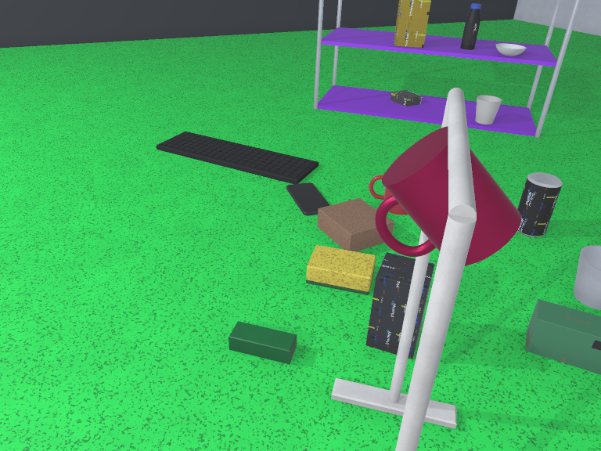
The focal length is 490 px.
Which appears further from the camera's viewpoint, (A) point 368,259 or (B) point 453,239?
(A) point 368,259

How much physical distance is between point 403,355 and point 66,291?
1.859 ft

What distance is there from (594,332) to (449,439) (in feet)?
0.88

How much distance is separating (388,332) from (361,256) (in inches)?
7.65

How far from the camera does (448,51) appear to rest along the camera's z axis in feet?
5.01

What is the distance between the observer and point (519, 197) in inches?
46.70

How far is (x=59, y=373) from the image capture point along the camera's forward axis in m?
0.67

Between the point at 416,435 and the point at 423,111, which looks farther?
the point at 423,111

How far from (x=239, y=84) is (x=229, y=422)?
1.57 m

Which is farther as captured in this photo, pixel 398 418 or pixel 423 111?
pixel 423 111

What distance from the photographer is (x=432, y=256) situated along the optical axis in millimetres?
954

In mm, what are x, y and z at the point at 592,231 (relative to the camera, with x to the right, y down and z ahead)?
(629, 13, 1062)

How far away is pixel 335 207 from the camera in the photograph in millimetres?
1015

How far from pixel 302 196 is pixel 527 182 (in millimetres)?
476

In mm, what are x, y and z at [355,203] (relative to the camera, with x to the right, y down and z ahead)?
(117, -47, 1033)

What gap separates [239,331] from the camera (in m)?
0.72

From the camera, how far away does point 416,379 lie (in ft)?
0.99

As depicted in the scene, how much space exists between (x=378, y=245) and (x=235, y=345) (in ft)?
1.28

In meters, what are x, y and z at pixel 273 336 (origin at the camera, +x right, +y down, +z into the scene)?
(-0.039, 0.161, 0.710)

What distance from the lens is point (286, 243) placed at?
0.97 m

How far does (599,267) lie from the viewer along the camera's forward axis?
86.8 cm

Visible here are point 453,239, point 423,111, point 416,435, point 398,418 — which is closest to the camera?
point 453,239

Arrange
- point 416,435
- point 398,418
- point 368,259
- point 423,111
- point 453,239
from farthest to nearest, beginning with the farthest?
point 423,111 → point 368,259 → point 398,418 → point 416,435 → point 453,239
